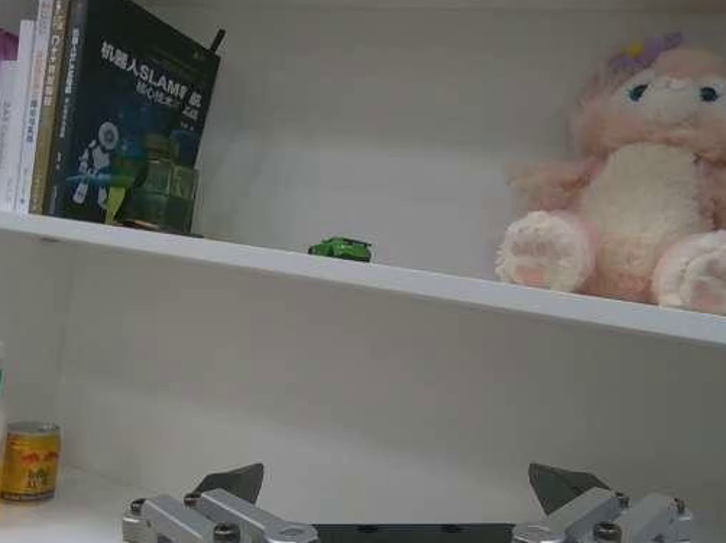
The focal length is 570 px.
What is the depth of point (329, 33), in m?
0.700
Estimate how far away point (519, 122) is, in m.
0.634
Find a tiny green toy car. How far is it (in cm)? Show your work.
Location: (344, 249)
Endpoints: (316, 244), (371, 252)
Apparent size = sqrt((371 - 316)**2 + (252 - 244)**2) = 56 px
True size ~ 5.1 cm
Depth = focal length * true size / apparent size = 570 * 5.1 / 56 = 51.9 cm
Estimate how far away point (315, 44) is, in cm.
70.6
